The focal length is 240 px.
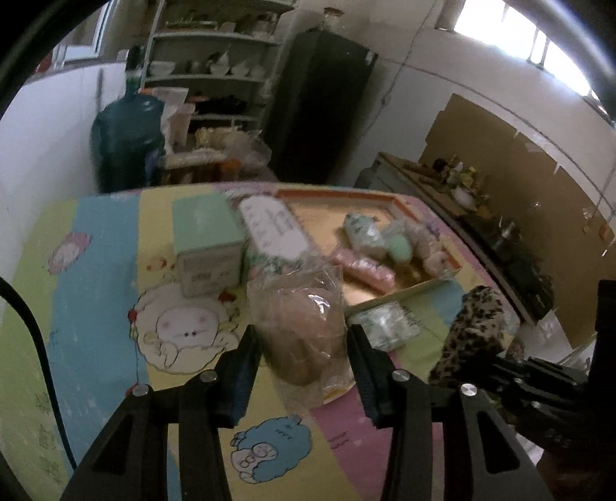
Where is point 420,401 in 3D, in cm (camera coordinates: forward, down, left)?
(6.1, 4.2, -3.7)

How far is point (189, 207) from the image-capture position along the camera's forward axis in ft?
0.730

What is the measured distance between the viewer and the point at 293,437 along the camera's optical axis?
16.6cm

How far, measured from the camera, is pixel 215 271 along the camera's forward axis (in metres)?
0.217

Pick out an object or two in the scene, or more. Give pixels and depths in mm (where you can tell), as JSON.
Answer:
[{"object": "clear crinkly bag", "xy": [304, 324]}, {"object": "mint-green carton", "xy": [206, 239], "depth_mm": 198}, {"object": "floral box", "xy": [273, 231], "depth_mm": 243}, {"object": "pink packet", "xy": [366, 268], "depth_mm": 308}, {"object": "small wrapped tissue pack", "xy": [385, 326], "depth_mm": 246}]

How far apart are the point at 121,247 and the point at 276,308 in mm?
267

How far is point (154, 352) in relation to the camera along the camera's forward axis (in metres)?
0.176

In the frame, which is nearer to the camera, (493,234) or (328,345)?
(328,345)

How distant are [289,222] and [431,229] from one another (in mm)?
257

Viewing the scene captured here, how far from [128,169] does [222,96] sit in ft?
4.500

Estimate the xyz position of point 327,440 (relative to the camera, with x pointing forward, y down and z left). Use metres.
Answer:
(0.170, 0.152, -0.019)

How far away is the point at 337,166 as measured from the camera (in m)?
2.224

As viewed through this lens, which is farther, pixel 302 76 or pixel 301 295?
pixel 302 76

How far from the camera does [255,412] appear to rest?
0.173 meters

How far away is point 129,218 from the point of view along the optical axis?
0.883ft

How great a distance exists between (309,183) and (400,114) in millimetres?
1083

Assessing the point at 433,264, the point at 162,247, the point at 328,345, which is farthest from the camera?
the point at 433,264

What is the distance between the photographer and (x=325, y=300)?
0.110 metres
